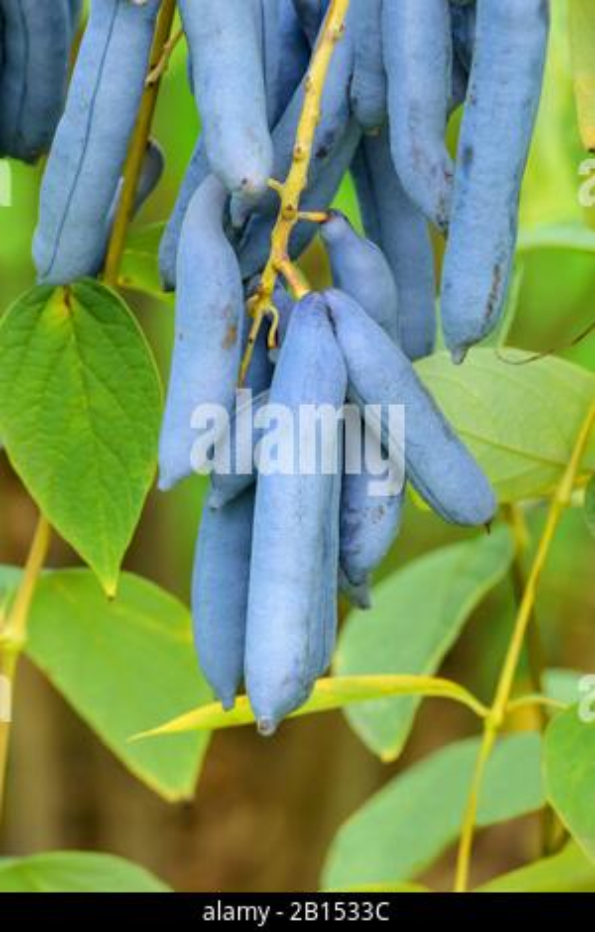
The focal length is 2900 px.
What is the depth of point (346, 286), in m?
0.65
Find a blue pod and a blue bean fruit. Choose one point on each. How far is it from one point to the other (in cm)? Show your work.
Blue pod: pixel (294, 530), depth: about 61.2 cm
Blue bean fruit: pixel (203, 330), depth: about 62.7 cm
Gap across the image: about 4.7 cm
Depth gap = 62.7 - 61.2 = 1.5 cm
Distance = sqrt(gap across the image^2 + depth gap^2) = sqrt(4.7^2 + 1.5^2) = 4.9 cm
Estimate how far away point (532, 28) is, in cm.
60.9
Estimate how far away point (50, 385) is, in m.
0.77
